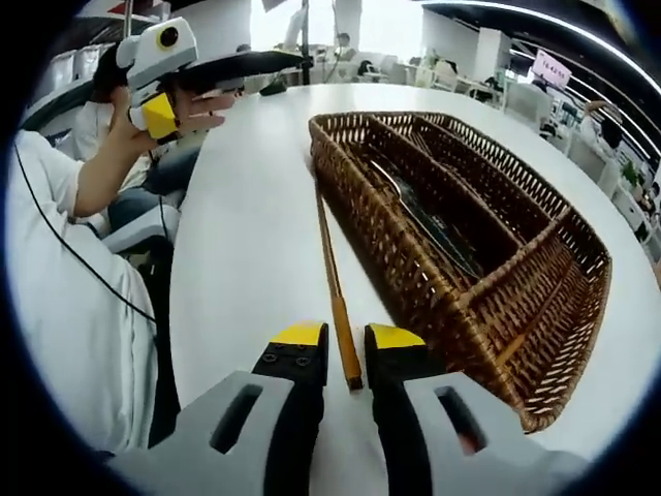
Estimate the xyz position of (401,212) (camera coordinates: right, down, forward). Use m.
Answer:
(0.053, -0.016, 0.194)

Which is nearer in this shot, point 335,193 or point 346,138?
point 335,193

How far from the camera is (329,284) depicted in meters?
0.150

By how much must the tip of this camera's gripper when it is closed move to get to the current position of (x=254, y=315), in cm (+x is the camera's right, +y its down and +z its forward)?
(-7.0, 0.2, 0.2)

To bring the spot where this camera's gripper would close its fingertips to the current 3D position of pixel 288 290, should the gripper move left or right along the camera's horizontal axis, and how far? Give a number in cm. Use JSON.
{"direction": "left", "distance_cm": 4.8}

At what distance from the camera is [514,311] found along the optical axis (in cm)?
12.2

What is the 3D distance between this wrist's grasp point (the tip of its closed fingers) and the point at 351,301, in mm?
16

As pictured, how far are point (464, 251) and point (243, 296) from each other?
0.174m

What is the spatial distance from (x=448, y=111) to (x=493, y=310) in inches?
24.31

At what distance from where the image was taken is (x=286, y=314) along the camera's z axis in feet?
0.434

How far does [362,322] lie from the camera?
131 millimetres

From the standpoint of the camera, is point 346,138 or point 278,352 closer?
point 278,352

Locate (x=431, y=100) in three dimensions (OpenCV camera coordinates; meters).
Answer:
(0.301, -0.438, 0.607)

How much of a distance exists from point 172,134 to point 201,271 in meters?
0.172

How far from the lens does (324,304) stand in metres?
0.139

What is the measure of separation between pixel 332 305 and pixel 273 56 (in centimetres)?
22.1

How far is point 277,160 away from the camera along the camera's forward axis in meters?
0.266

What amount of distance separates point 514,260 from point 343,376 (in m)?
0.126

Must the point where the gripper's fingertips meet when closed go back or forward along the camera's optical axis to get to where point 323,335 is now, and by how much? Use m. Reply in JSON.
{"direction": "back", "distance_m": 0.029}

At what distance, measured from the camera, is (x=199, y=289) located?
5.40 inches

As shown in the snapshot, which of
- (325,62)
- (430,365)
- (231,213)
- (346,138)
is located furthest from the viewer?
(325,62)

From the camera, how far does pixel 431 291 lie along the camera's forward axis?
3.93 inches

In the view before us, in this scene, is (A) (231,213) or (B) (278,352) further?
(A) (231,213)

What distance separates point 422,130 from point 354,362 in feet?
0.998

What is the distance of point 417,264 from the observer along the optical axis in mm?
108

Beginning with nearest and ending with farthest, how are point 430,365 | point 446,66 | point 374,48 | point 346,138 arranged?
point 430,365, point 346,138, point 446,66, point 374,48

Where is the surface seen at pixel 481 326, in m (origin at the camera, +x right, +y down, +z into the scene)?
(0.096, 0.066, 0.118)
